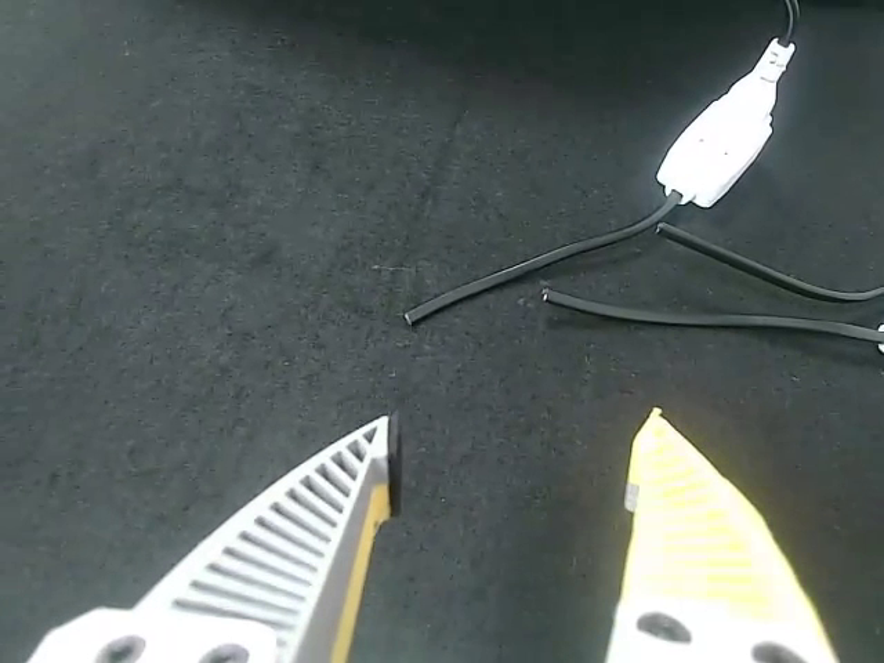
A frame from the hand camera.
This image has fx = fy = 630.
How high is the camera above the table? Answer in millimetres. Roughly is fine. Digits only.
206
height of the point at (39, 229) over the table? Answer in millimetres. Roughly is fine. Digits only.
0
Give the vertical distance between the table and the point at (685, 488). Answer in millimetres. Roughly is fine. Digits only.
103
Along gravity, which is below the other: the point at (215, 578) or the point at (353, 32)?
point at (353, 32)
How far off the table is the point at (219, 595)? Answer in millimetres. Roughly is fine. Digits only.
113
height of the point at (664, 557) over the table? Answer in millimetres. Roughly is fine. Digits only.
113
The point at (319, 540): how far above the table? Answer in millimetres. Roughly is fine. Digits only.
105
